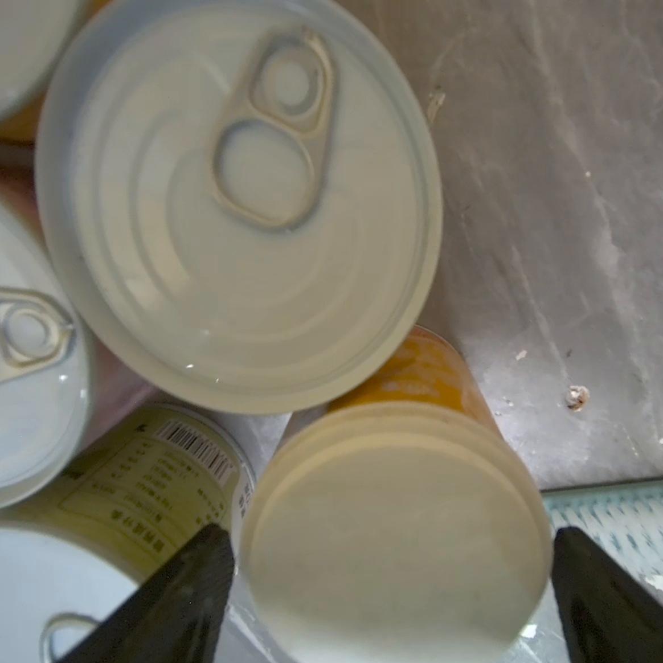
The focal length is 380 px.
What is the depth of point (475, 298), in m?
0.139
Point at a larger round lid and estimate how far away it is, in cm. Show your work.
Position in the image: (254, 302)
Endpoints: (40, 206), (440, 206)
Size in pixels = 440 - 40 = 400 px
Physical size ≈ 7.4 cm
Depth = focal length · physical size / size in pixels = 380 · 7.4 / 400 = 7.0 cm
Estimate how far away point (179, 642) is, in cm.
7.9
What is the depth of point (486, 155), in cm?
12.7
